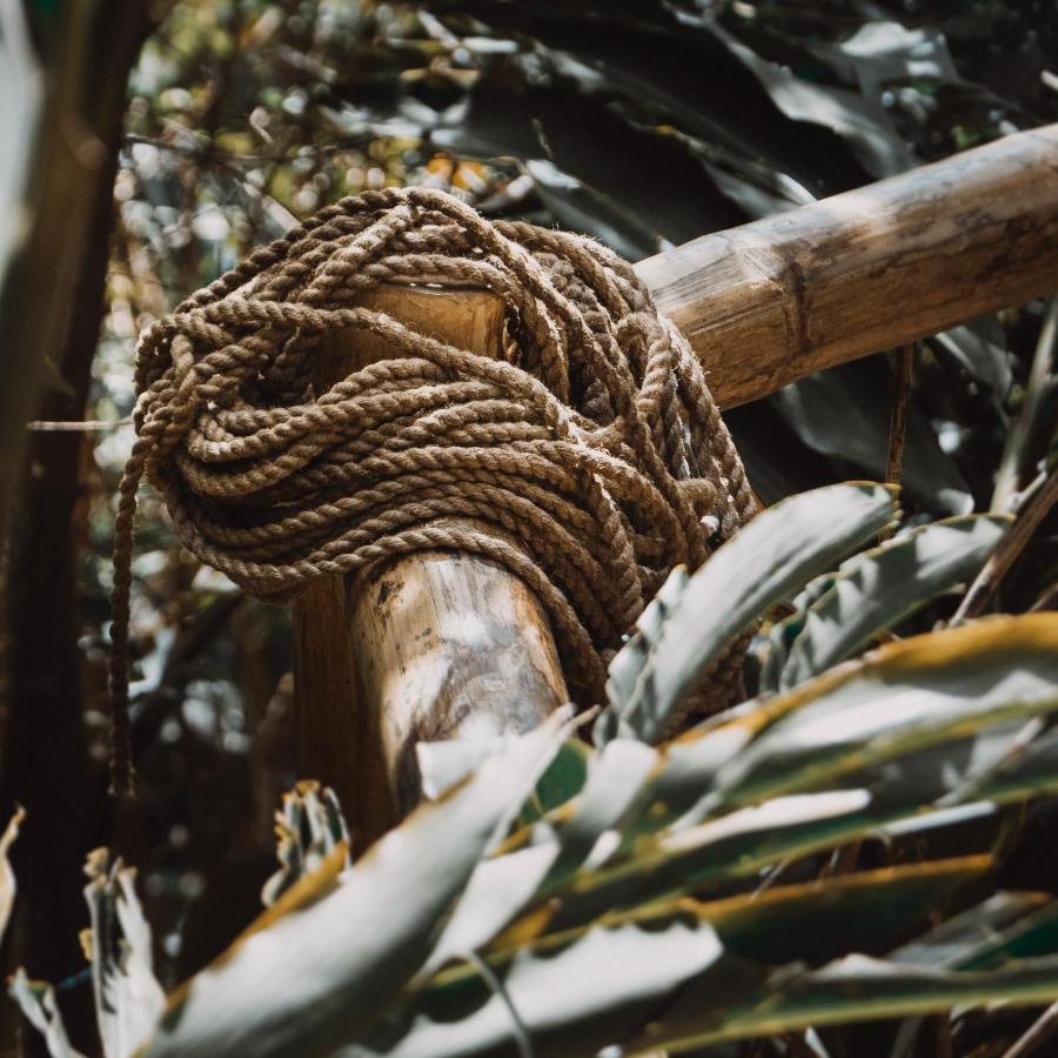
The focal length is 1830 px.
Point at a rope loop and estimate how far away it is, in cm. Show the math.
Position in the image: (435, 428)
Endpoints: (139, 404), (736, 452)
Apparent size = √((736 - 139)² + (452 - 404)²) = 599 px
Actual size ≈ 30.0 cm
Distance = focal length × actual size / apparent size = 1830 × 30.0 / 599 = 91.7 cm
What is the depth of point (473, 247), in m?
0.942
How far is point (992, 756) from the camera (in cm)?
64.5
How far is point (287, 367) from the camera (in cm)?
94.3
